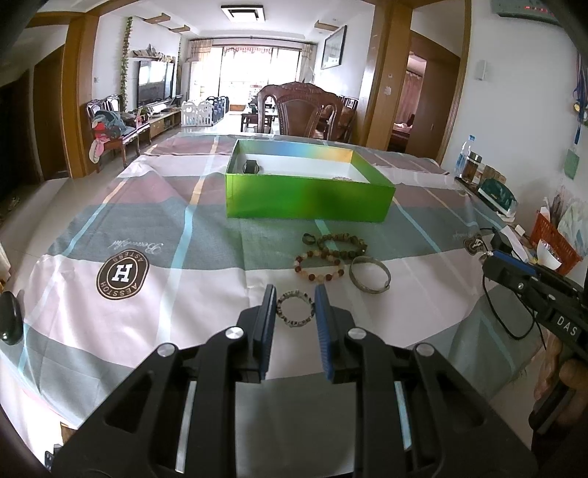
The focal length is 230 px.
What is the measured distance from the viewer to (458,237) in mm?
400

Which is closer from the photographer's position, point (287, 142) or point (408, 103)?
point (287, 142)

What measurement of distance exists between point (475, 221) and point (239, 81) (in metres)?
6.025

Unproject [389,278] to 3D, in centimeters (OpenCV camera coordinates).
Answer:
(12.7, 6.0, 27.8)

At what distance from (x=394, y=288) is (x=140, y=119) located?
387.9 cm

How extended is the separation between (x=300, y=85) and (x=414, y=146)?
2.749 m

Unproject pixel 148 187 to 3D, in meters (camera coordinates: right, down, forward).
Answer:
(-0.299, -0.094, 0.385)

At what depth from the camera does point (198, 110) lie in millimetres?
4000

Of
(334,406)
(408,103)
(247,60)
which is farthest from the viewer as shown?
(247,60)

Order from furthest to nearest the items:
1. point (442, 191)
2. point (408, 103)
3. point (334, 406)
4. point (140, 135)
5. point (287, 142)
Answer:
1. point (408, 103)
2. point (140, 135)
3. point (442, 191)
4. point (287, 142)
5. point (334, 406)

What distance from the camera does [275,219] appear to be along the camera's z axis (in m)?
0.352

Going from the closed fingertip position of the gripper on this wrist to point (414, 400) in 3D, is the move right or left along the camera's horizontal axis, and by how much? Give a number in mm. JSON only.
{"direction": "right", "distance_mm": 38}

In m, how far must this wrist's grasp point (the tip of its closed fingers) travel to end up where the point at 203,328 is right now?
0.120

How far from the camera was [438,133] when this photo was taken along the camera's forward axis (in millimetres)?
2491

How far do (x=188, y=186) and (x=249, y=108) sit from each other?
13.523 ft

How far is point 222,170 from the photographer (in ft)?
1.582

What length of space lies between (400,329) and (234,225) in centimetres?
26.3

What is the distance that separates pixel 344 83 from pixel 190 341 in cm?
377.6

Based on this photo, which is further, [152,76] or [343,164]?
[152,76]

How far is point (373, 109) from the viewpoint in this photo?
205.5 centimetres

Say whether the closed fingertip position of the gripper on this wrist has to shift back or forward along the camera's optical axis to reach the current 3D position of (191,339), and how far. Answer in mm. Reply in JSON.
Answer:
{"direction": "forward", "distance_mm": 47}

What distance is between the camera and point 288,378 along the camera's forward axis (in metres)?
0.165

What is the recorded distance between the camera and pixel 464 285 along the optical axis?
0.928 feet

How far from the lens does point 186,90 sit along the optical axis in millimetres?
4442

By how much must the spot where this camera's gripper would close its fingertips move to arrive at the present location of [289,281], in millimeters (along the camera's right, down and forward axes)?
(-6, 21, 125)

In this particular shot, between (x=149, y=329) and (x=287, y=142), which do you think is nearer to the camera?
(x=149, y=329)

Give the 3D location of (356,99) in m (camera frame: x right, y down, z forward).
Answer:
(0.783, -1.703, 2.433)
